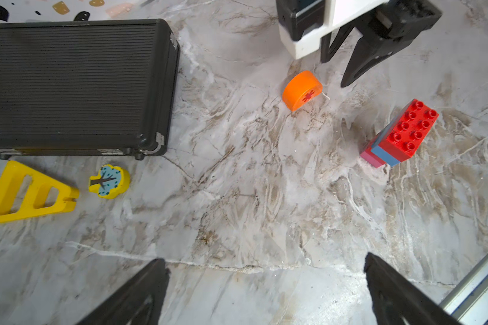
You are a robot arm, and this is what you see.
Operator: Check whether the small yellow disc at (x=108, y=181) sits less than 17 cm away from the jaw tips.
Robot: no
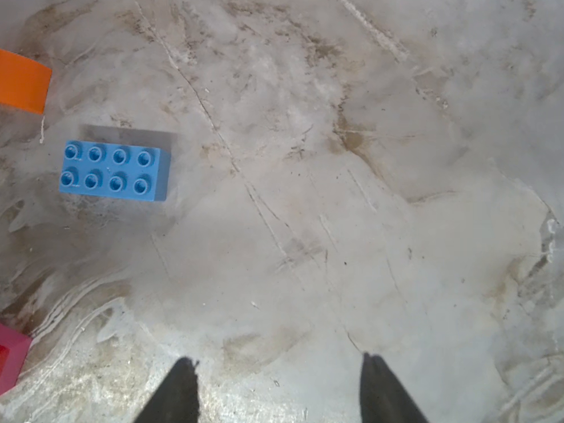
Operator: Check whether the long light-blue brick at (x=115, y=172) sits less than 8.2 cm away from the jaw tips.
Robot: no
